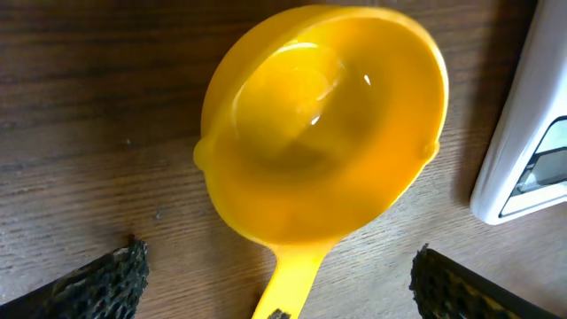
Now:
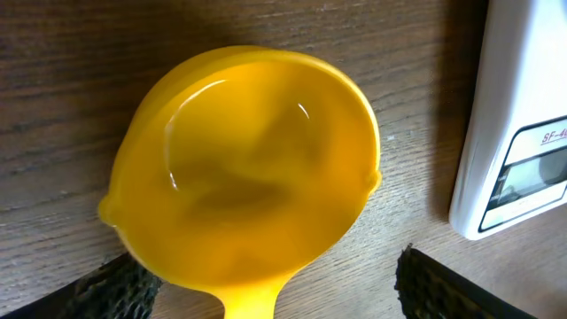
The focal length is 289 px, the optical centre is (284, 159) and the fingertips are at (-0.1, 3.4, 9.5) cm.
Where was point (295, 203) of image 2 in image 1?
[343, 174]
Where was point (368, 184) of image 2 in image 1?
[425, 155]
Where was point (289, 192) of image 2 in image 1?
[338, 160]
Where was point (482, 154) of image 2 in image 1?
[515, 140]
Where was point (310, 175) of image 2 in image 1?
[361, 145]
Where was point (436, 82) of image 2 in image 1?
[479, 67]
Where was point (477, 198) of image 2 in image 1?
[503, 182]
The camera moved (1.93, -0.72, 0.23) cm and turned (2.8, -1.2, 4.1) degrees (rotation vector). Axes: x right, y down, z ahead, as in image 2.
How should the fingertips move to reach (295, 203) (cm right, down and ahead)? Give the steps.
Match in image 1: (343, 174)
Lens distortion: small
Corrected for the turn = (343, 174) rotated by (-2.8, 1.2, -4.1) degrees = (351, 184)
Disparity in x = 351 - 295 = 56 px
Pixels from centre = 351 - 284 = 67 px
Depth = (focal length · move right - pixels from centre · move ahead) / disparity = (289 · 1.93 - 67 · 0.23) / 56 = (557.77 - 15.41) / 56 = 542.36 / 56 = 9.7 cm
Right of the camera = (x - centre x) · depth / focal length = (295 - 284) · 9.7 / 289 = 0.4 cm
Down from the camera = (y - centre y) · depth / focal length = (203 - 159) · 9.7 / 289 = 1.5 cm
Offset = (right, down, depth) - fingertips = (0.4, 1.5, 9.7) - (-0.1, 3.4, 9.5) = (0.5, -1.9, 0.2) cm
Is that point where the fingertips would close? maybe
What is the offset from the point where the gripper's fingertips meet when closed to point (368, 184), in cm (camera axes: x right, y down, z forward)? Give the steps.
Match in image 1: (425, 155)
Lens distortion: small
Corrected for the turn = (425, 155) rotated by (-2.8, 1.2, -4.1) degrees = (432, 159)
Disparity in x = 432 - 368 = 64 px
Pixels from centre = 432 - 284 = 148 px
Depth = (focal length · move right - pixels from centre · move ahead) / disparity = (289 · 1.93 - 148 · 0.23) / 64 = (557.77 - 34.04) / 64 = 523.73 / 64 = 8.2 cm
Right of the camera = (x - centre x) · depth / focal length = (368 - 284) · 8.2 / 289 = 2.4 cm
Down from the camera = (y - centre y) · depth / focal length = (184 - 159) · 8.2 / 289 = 0.7 cm
Offset = (right, down, depth) - fingertips = (2.4, 0.7, 8.2) - (-0.1, 3.4, 9.5) = (2.5, -2.7, -1.3) cm
Is that point where the fingertips would close? no
